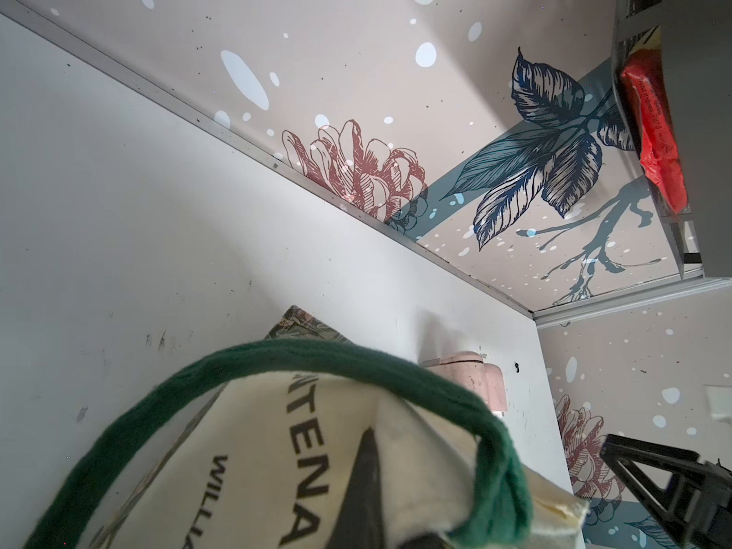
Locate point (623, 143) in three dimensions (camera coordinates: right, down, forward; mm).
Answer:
(362, -172, 410)

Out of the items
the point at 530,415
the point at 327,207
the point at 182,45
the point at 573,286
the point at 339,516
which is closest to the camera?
the point at 339,516

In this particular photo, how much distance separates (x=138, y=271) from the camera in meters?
0.264

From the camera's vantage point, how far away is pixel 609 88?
13.65 inches

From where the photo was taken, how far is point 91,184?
0.854 feet

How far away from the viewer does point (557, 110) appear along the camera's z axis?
373 millimetres

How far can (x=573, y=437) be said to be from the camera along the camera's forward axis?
788 mm

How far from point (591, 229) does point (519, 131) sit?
31.2 cm

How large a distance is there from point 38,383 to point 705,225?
0.563 meters

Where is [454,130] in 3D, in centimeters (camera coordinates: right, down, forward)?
(11.9, -17.8, 39.8)

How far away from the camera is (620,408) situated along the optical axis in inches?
28.67

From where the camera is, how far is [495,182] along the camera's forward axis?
1.567ft

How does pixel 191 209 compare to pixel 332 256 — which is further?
pixel 332 256

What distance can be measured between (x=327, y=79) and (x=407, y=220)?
0.264 m

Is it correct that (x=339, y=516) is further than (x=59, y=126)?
No

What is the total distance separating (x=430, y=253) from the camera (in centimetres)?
62.5

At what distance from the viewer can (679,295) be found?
69.8 cm

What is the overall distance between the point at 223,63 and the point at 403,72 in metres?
0.192

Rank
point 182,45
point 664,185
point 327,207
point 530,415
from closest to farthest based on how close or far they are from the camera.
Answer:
point 664,185
point 182,45
point 327,207
point 530,415

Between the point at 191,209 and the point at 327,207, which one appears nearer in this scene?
the point at 191,209

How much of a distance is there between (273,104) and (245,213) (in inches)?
5.06

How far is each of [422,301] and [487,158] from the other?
0.232 meters

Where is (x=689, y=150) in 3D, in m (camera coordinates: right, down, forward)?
(0.235, -0.085, 0.210)
